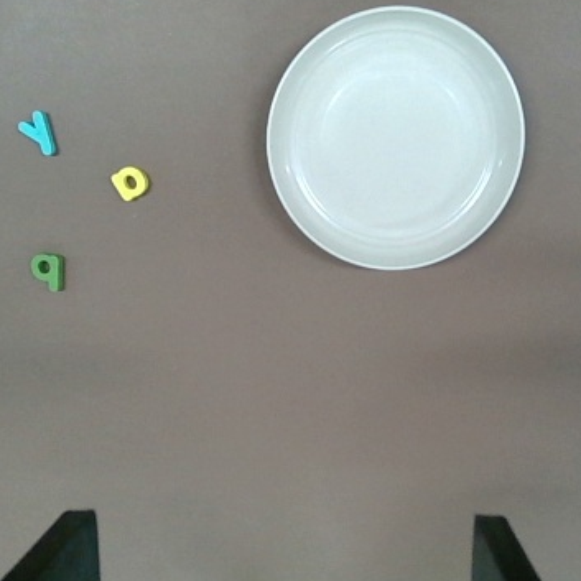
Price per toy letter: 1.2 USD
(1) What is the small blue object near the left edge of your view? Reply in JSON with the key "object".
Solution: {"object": "toy letter"}
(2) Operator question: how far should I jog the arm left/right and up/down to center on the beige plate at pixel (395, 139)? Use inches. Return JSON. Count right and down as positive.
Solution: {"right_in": 2.5, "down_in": -5.7}
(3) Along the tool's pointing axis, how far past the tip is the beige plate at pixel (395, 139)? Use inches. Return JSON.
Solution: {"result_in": 14.2}
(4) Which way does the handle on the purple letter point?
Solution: There is no purple letter with a handle in view; the letters I see are blue, yellow and green.
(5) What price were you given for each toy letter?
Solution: 1.2 USD
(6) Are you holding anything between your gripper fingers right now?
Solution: No, there is nothing between my gripper fingers.
